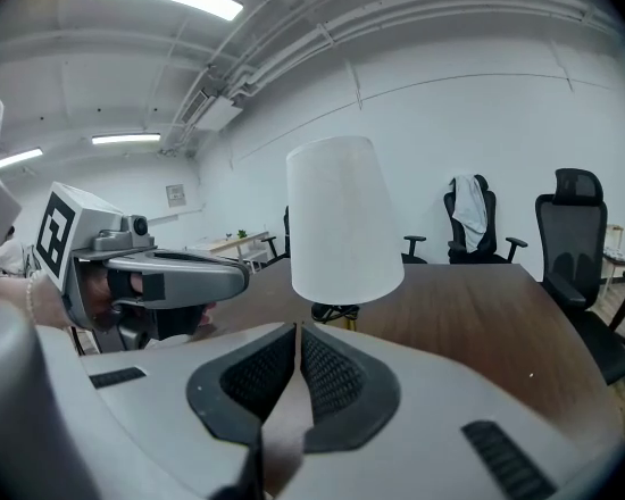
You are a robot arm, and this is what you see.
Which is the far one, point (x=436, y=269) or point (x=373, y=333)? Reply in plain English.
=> Between point (x=373, y=333) and point (x=436, y=269), the one that lies farther from the camera is point (x=436, y=269).
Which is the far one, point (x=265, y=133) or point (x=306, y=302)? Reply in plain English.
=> Depth comparison of point (x=265, y=133) and point (x=306, y=302): the farther is point (x=265, y=133).
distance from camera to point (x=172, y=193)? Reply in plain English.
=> Judging by eye, point (x=172, y=193) is 3.330 m from the camera.
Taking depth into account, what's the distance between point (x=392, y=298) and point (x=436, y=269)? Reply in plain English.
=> distance from point (x=392, y=298) to point (x=436, y=269) is roughly 0.274 m
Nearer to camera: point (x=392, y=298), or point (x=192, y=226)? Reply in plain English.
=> Of point (x=392, y=298) and point (x=192, y=226), the one in front from the camera's view is point (x=392, y=298).
